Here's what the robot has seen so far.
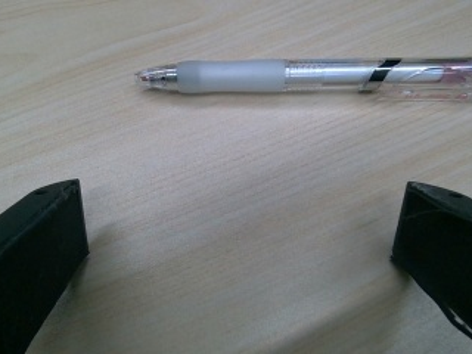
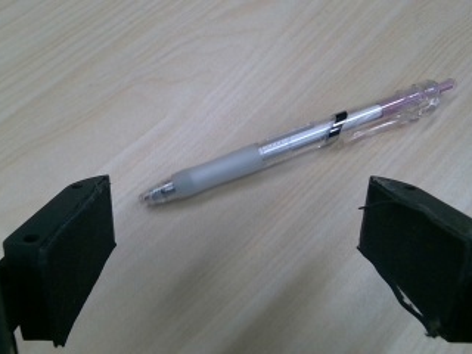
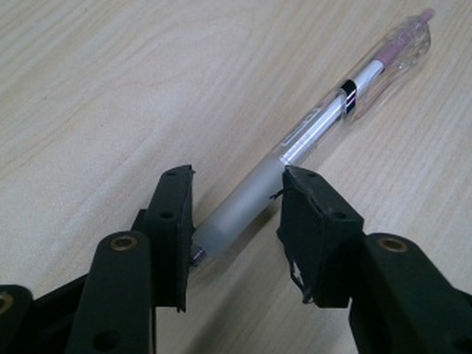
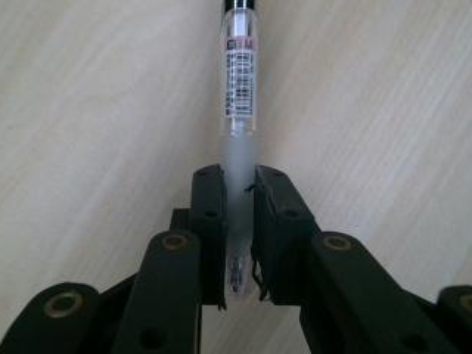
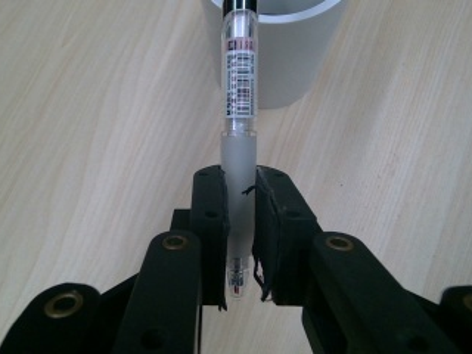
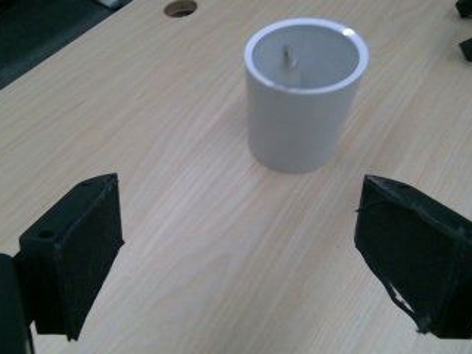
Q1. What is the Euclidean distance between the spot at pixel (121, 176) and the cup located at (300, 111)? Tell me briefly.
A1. Just about 0.175 m.

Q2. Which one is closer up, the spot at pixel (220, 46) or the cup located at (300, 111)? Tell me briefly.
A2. The cup located at (300, 111) sits closer.

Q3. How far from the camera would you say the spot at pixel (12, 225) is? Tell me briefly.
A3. Close to 0.275 m.

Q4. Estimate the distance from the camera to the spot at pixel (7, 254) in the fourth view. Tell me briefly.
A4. 0.117 m.

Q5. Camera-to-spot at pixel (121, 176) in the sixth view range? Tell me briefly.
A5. Looks like 0.298 m.

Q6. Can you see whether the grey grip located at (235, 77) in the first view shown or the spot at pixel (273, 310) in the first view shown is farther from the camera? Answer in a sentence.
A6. The grey grip located at (235, 77) in the first view shown is the more distant one.

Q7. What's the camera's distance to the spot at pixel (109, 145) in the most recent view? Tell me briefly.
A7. Maybe 0.321 m.

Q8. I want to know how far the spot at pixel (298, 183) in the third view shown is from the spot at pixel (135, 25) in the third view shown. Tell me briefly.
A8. Just about 0.106 m.

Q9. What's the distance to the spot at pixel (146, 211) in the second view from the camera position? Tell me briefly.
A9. It's 0.141 m away.

